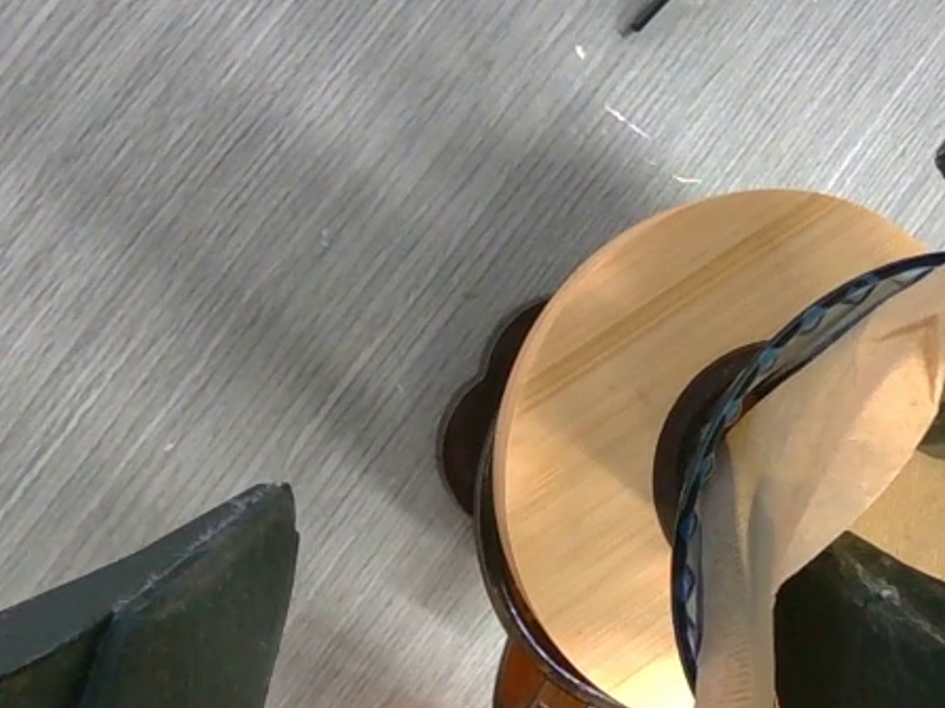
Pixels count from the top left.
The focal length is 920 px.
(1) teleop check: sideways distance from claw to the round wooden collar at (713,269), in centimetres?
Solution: Right 3.9 cm
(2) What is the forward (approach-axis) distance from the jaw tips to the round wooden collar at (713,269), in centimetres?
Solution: 6.0 cm
